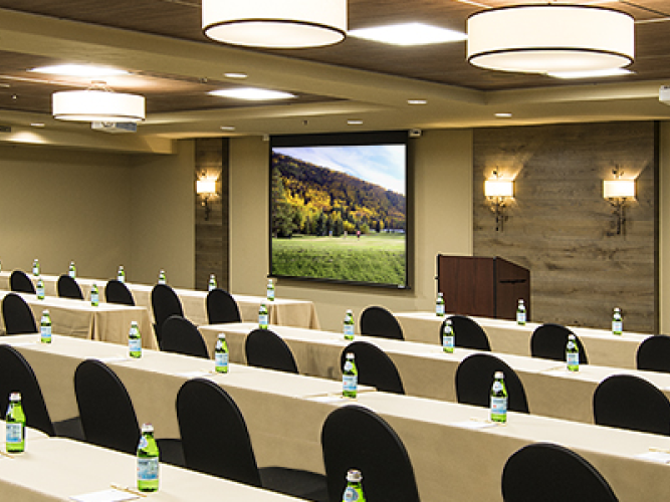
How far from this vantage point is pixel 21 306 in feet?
26.9

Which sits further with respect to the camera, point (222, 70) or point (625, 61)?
point (222, 70)

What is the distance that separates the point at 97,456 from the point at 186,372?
203 cm

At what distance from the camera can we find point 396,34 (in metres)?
7.25

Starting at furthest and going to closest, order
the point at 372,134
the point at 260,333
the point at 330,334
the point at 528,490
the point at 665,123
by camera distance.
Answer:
the point at 372,134 → the point at 665,123 → the point at 330,334 → the point at 260,333 → the point at 528,490

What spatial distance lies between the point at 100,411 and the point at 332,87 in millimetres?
4822

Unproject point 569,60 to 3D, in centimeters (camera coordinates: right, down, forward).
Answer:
(106, -86, 549)

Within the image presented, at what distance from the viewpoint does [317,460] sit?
4916 mm

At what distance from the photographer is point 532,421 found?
15.1ft

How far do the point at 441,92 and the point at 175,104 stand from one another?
3.55 metres

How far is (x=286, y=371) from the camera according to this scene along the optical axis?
6.44 m

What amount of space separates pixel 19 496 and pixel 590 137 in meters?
10.1

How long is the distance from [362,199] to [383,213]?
378mm

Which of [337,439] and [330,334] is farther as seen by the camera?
[330,334]

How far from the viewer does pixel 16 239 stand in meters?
16.6

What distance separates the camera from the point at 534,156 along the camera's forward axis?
13.0m

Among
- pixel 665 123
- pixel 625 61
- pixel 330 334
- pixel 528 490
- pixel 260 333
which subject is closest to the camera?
pixel 528 490

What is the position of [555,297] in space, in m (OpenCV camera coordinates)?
(2.35, 0.50, 12.95)

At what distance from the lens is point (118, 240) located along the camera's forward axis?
58.6ft

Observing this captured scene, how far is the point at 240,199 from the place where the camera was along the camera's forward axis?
16.2 metres

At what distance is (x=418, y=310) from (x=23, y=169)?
237 inches

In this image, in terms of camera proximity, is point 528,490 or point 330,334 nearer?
point 528,490

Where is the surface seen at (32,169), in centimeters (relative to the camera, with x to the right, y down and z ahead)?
(-425, -115, 1669)
